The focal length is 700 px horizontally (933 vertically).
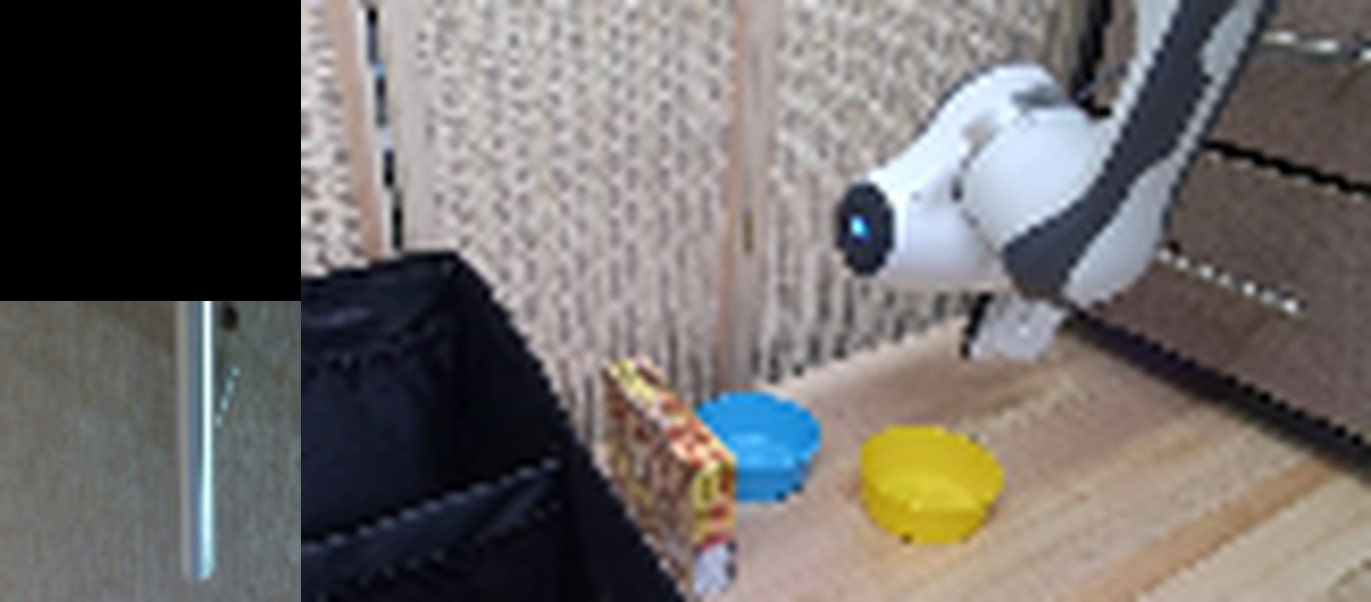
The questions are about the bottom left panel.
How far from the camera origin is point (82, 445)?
248 mm

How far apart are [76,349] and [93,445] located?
0.028 m

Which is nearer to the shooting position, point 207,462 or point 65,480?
point 207,462

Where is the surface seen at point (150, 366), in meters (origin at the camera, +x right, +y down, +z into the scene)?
(0.000, -0.020, 0.224)

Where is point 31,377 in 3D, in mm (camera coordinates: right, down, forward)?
(-40, -19, 243)

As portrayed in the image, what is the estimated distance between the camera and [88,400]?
9.40 inches

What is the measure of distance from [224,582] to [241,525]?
2.1 centimetres

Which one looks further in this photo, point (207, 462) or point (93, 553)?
point (93, 553)

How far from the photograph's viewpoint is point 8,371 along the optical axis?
0.246 meters

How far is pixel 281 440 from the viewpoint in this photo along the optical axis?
216mm

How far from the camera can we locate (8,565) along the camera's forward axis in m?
0.284

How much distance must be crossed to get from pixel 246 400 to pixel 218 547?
0.155ft

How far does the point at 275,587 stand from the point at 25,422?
9.7 cm

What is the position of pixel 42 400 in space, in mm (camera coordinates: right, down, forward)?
(-37, -13, 246)

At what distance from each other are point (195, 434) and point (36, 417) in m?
0.080

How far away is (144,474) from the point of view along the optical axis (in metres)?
0.243

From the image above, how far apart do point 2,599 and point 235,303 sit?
145 mm

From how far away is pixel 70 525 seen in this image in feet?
0.868

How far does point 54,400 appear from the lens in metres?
0.244

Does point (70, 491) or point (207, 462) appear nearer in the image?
point (207, 462)

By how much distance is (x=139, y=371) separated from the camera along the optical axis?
226 mm
